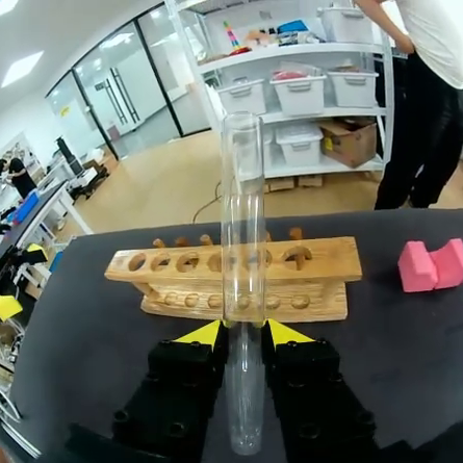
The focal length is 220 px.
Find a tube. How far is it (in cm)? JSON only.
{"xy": [241, 228], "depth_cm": 10.7}
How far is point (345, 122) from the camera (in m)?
1.24
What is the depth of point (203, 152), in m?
2.45
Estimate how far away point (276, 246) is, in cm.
16.7
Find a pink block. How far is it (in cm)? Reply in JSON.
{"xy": [417, 271], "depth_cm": 16.9}
